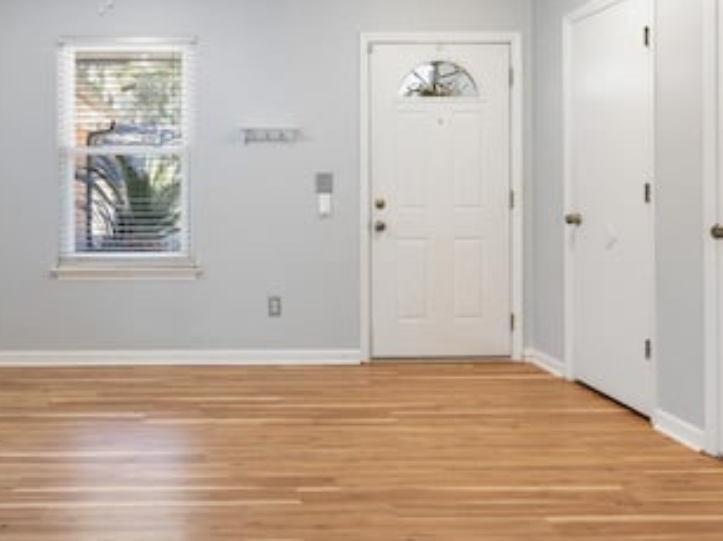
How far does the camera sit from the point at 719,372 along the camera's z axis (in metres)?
3.61

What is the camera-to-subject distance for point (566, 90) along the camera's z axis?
4712 mm

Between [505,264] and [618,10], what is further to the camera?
[505,264]

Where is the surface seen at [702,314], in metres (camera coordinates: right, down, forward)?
(1.44, 0.17, 3.67)

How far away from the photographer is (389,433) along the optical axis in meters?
3.76

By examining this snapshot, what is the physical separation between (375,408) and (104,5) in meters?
2.98

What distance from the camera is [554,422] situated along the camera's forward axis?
4086 mm

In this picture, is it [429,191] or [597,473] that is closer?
[597,473]

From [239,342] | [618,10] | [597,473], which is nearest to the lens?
[597,473]

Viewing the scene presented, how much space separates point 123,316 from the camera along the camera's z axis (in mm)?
4809

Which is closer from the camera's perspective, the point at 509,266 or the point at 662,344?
the point at 662,344

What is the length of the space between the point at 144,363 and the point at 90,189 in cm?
121

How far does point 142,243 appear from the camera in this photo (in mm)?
4860

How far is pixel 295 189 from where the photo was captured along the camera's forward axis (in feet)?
16.3

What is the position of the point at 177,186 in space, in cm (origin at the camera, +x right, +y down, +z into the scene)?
(-123, -55, 485)

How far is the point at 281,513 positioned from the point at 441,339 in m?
2.68

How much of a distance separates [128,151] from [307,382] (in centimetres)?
186

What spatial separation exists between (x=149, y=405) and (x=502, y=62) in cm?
319

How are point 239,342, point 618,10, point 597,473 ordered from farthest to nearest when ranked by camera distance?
point 239,342
point 618,10
point 597,473

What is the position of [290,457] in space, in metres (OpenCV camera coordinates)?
(-0.33, 0.81, 3.35)

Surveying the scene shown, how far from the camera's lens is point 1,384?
422cm

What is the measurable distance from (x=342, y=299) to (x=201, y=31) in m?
2.01

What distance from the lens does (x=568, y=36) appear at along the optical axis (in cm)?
470
